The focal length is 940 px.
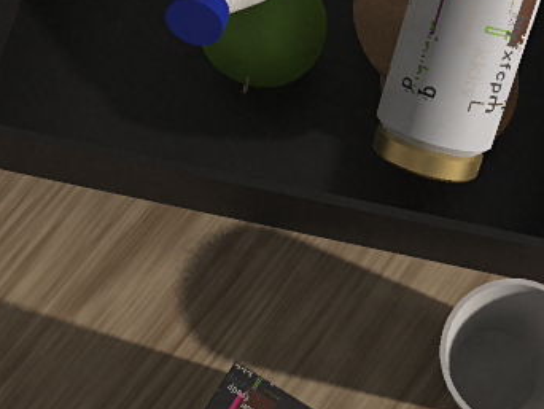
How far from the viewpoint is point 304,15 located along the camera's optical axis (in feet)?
1.80

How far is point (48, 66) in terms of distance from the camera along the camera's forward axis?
62.4 cm

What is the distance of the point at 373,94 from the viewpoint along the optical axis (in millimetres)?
607

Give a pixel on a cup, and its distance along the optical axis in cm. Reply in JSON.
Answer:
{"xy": [517, 357], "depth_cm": 55.1}

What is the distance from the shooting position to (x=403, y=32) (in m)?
0.49

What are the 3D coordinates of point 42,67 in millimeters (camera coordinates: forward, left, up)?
(624, 151, 91)

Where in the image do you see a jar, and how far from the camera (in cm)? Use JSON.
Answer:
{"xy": [455, 59], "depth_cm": 46.8}

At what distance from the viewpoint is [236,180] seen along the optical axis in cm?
51.8

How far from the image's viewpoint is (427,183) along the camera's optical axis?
0.59m

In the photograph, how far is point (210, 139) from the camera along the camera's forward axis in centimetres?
60.3

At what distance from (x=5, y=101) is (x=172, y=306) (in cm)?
17.7

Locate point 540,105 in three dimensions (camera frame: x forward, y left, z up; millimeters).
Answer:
(598, -174, 64)

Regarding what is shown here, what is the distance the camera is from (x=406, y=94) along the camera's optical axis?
1.591ft
